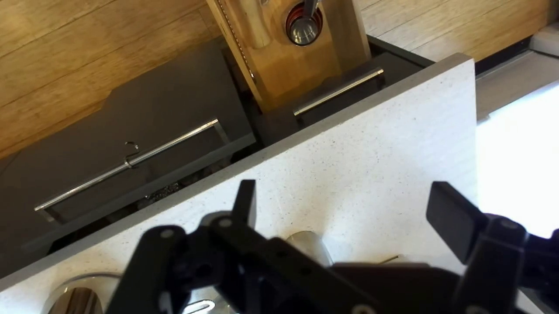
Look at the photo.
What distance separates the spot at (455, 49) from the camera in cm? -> About 161.1 cm.
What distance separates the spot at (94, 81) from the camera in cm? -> About 130.0 cm.
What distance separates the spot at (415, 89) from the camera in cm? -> About 49.8 cm.
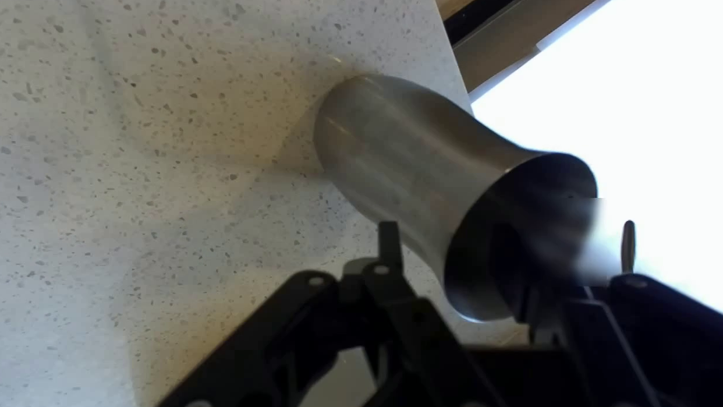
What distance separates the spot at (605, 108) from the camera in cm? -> About 103.2 cm.
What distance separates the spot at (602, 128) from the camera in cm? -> About 103.5 cm.
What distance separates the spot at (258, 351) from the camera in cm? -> About 9.1 cm.
